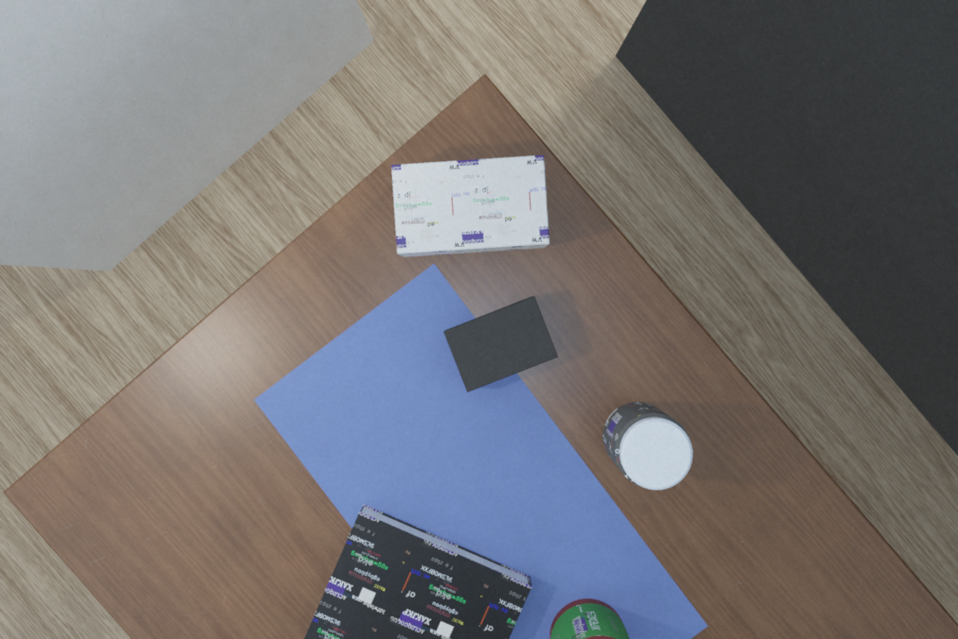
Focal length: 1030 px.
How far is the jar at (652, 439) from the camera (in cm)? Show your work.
Actual span ≈ 5.8 cm
Edge pixels: (621, 471), (674, 419)
Span in the image = √((674 − 621)² + (471 − 419)²) = 74 px
Depth = focal length × actual span / span in the image = 1030 × 5.8 / 74 = 80.7 cm
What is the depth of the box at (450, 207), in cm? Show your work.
Actual span ≈ 12.4 cm
Edge pixels: (394, 211), (546, 201)
Span in the image = √((546 − 394)² + (211 − 201)²) = 152 px
Depth = focal length × actual span / span in the image = 1030 × 12.4 / 152 = 84.0 cm
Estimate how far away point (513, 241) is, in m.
0.838
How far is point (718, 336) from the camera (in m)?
1.732
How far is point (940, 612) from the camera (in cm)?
91.8
